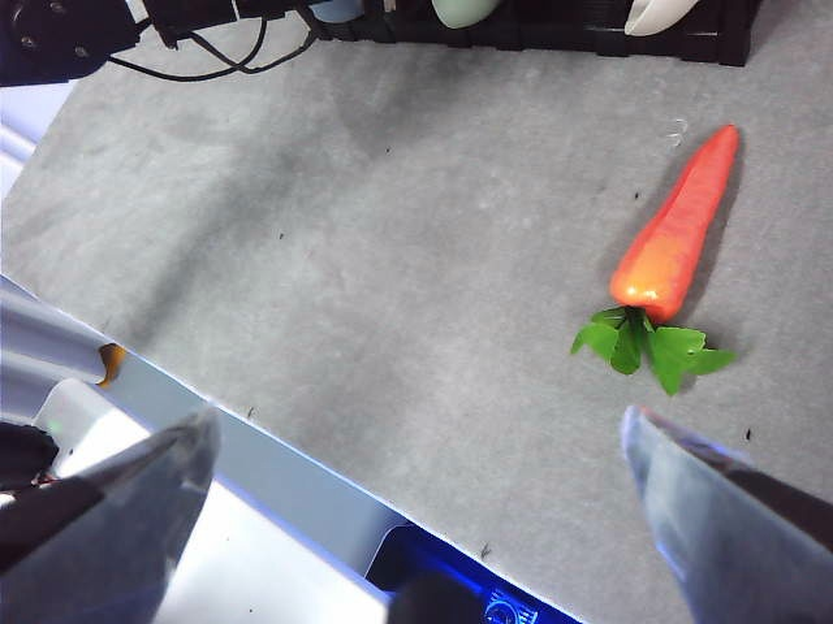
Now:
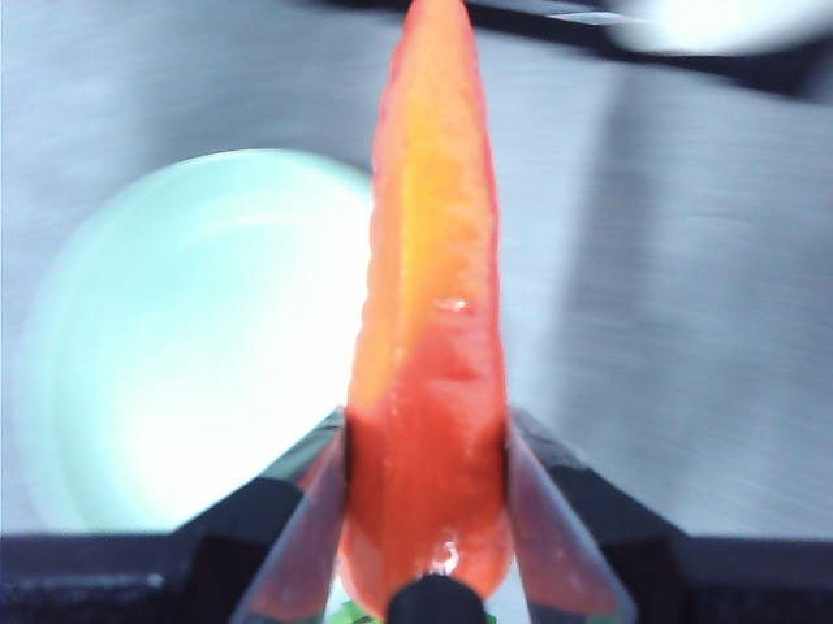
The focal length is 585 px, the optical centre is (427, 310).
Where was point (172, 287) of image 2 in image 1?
[350, 209]
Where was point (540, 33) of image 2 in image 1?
[568, 47]
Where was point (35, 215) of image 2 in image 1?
[275, 179]
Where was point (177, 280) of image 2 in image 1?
[353, 205]
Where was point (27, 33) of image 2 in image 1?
[273, 83]
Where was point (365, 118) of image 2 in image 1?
[464, 107]
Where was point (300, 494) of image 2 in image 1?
on the gripper
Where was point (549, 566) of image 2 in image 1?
on the gripper
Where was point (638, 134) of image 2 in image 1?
[624, 96]
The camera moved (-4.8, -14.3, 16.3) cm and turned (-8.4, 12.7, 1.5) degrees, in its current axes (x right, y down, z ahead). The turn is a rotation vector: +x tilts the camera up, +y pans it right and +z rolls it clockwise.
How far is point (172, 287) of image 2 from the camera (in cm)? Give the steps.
In image 1: (350, 209)
Lens distortion: small
Without the rotation = (350, 209) rotated by (8.4, -12.7, -1.5) degrees = (202, 113)
Parallax in y = 113 − 287 = -174 px
Pixels from centre = 113 − 310 = -197 px
Depth = (focal length × move down − pixels from centre × move ahead) ÷ parallax = (585 × (-14.3) − (-197) × 16.3) ÷ (-174) = (-8365.5 − (-3211.1)) ÷ (-174) = -5154.4 ÷ (-174) = 29.6 cm
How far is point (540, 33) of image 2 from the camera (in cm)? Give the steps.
In image 1: (568, 47)
Lens distortion: small
Without the rotation = (568, 47) rotated by (8.4, -12.7, -1.5) degrees = (433, -57)
Parallax in x = 433 − 540 = -107 px
Pixels from centre = 433 − 427 = 6 px
Depth = (focal length × move right − pixels from centre × move ahead) ÷ parallax = (585 × (-4.8) − 6 × 16.3) ÷ (-107) = (-2808 − 97.8) ÷ (-107) = -2905.8 ÷ (-107) = 27.2 cm
